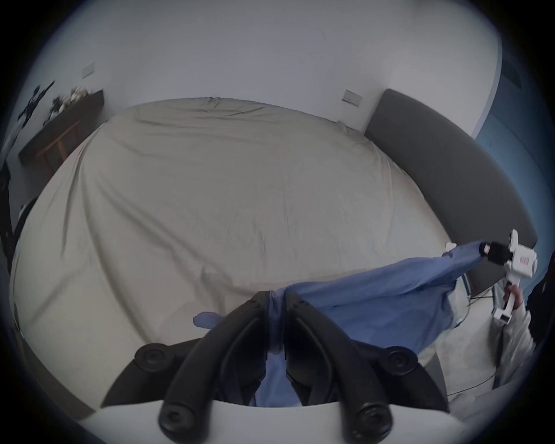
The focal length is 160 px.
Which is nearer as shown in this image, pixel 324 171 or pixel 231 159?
pixel 231 159

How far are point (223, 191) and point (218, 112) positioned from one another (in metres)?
0.62

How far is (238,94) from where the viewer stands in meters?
0.89

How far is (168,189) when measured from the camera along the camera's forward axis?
0.33 meters

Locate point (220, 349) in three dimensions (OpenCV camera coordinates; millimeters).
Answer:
(-23, 51, 51)

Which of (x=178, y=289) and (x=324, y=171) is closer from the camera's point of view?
(x=178, y=289)

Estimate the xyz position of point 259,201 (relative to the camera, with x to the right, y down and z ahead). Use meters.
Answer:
(-0.041, -0.048, 0.373)

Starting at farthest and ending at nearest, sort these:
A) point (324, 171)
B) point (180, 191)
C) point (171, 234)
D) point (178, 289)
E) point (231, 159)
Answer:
point (324, 171) → point (231, 159) → point (180, 191) → point (171, 234) → point (178, 289)

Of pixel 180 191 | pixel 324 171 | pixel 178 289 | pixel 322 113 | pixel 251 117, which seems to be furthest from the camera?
pixel 322 113

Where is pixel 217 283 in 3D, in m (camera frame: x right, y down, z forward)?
(-0.096, 0.097, 0.239)

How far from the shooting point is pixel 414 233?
475mm

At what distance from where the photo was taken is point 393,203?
0.55 metres

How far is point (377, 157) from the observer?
2.772 feet

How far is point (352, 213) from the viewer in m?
0.43

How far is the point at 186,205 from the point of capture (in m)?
0.32

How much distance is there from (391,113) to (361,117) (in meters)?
0.29

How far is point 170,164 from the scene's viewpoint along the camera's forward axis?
383 millimetres

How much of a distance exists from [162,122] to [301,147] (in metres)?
0.65

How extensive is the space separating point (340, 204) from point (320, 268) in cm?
21.5

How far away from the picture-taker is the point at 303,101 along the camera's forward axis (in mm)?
989

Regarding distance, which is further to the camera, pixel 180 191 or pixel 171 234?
pixel 180 191

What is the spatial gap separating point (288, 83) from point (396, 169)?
3.056 ft

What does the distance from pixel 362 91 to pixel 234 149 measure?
1.22 m
